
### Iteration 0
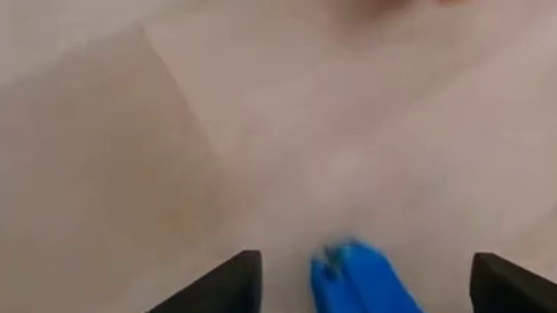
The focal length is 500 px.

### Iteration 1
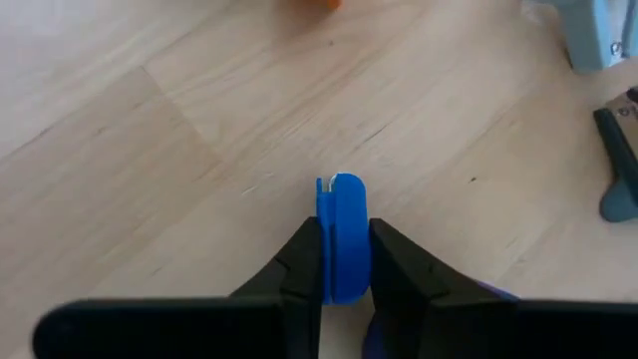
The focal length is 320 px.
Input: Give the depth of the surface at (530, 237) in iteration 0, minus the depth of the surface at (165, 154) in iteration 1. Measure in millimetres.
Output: 35
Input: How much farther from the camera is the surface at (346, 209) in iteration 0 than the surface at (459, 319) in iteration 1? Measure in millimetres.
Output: 73
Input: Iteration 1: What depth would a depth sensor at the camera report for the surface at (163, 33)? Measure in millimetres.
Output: 97
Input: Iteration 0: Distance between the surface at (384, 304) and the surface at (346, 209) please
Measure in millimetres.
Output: 26
